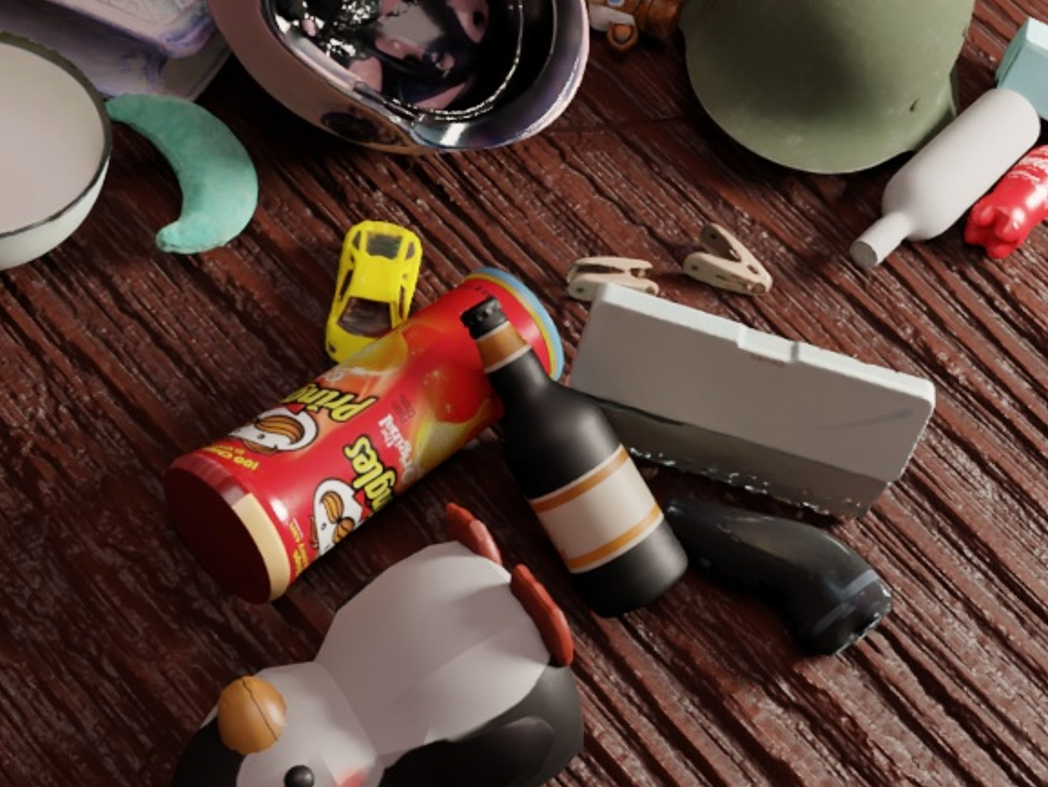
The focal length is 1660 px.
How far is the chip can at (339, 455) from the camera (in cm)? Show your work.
Edges: (193, 556), (531, 291)
Physical span across the line of sight ≈ 23.3 cm
Apparent span = √((531 − 193)² + (556 − 291)²) = 429 px
Distance = focal length × physical span / apparent span = 1660 × 23.3 / 429 = 90.2 cm
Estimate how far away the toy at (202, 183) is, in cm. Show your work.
Edges: (161, 95), (216, 248)
Physical span across the line of sight ≈ 9.7 cm
Apparent span = √((216 − 161)² + (248 − 95)²) = 163 px
Distance = focal length × physical span / apparent span = 1660 × 9.7 / 163 = 98.8 cm
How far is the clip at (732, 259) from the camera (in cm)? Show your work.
Edges: (699, 240), (772, 284)
Physical span across the line of sight ≈ 5.6 cm
Apparent span = √((772 − 699)² + (284 − 240)²) = 85 px
Distance = focal length × physical span / apparent span = 1660 × 5.6 / 85 = 109.4 cm
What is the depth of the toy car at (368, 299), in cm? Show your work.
Edges: (370, 220), (340, 362)
Physical span across the line of sight ≈ 8.6 cm
Apparent span = √((370 − 340)² + (362 − 220)²) = 145 px
Distance = focal length × physical span / apparent span = 1660 × 8.6 / 145 = 98.5 cm
